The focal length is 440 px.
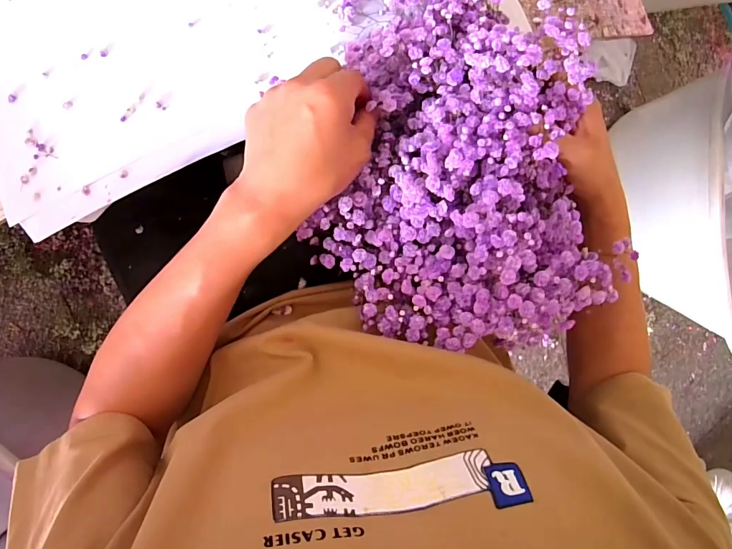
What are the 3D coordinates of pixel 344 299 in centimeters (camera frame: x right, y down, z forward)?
(-1.8, 2.1, 37.4)

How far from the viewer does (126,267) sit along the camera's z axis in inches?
17.91

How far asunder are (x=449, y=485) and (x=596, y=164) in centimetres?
25.3

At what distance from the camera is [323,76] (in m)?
0.28

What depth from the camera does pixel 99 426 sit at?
0.833 ft

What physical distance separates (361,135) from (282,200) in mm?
76

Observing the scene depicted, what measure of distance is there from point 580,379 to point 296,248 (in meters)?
0.30

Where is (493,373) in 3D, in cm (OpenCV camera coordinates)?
(9.2, 7.0, 30.1)

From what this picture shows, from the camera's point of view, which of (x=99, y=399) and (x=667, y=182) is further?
(x=667, y=182)

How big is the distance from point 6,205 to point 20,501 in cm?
30.1

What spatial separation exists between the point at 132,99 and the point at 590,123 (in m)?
0.41

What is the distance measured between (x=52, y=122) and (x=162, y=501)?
1.247 feet

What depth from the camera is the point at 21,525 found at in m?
0.20

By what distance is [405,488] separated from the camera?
0.21m

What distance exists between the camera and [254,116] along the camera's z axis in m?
0.29

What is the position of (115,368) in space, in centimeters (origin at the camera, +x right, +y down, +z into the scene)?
(-17.5, 6.7, 27.2)

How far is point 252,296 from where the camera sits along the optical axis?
37.5 centimetres

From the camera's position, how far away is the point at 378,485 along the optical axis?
21.7cm

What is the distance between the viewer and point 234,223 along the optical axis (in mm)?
276
